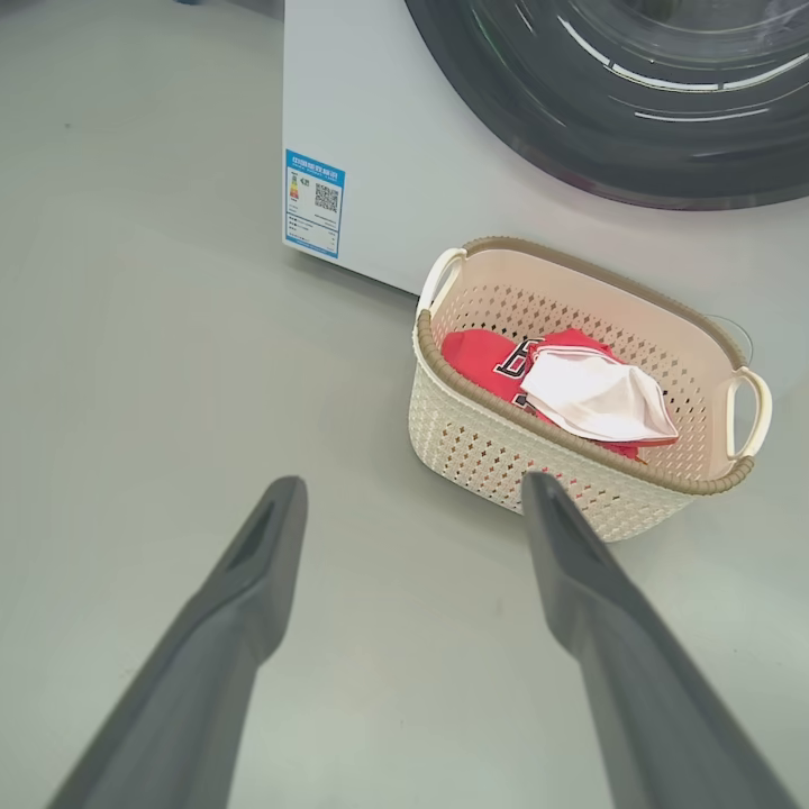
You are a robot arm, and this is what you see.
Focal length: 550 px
Operator: Which side edge of the frame is the washing machine seen at x=747, y=147 farthest from: right or left?
Robot: left
Operator: If this photo were flipped top-to-bottom, on which side would the washing machine seen at x=747, y=147 appear, left or right?
Robot: right
